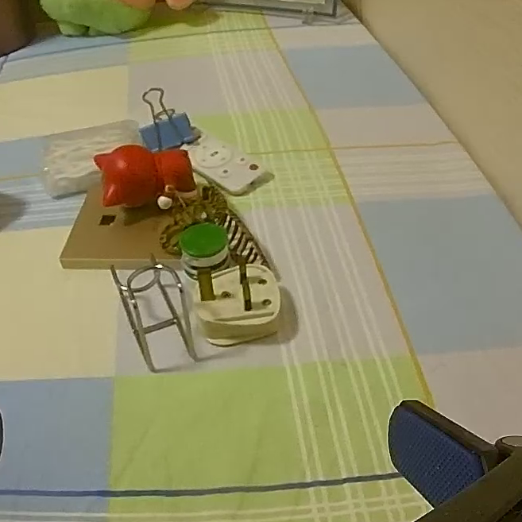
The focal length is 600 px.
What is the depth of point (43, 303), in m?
0.39
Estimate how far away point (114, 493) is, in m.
0.28
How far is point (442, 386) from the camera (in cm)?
30.4
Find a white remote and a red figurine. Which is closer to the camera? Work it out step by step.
White remote: pixel (217, 162), depth ≈ 46.6 cm
Red figurine: pixel (137, 176), depth ≈ 41.3 cm
Compare the depths: 41.3 < 46.6
Closer: red figurine
